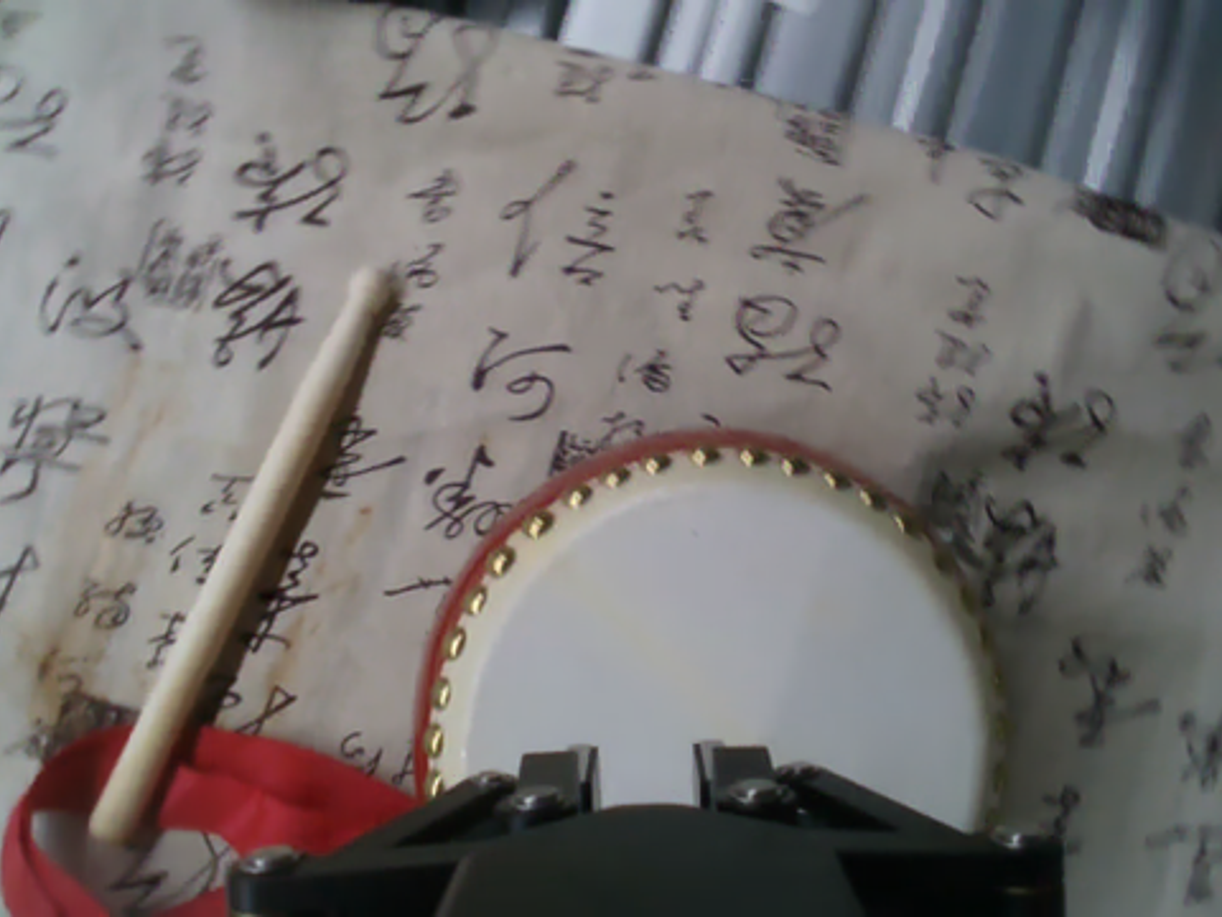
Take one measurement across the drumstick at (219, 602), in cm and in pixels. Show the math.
Physical size ≈ 22.5 cm
Edge pixels: (102, 840), (382, 274)
Apparent size = √((382 − 102)² + (840 − 274)²) = 631 px
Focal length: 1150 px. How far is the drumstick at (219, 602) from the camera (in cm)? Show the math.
Distance = focal length × physical size ÷ apparent size = 1150 × 22.5 ÷ 631 = 41.0 cm
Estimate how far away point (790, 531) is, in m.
0.321
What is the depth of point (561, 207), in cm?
44.0
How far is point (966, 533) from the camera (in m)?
0.432
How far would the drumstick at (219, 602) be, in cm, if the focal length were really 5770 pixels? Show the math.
Distance = focal length × physical size ÷ apparent size = 5770 × 22.5 ÷ 631 = 205.7 cm
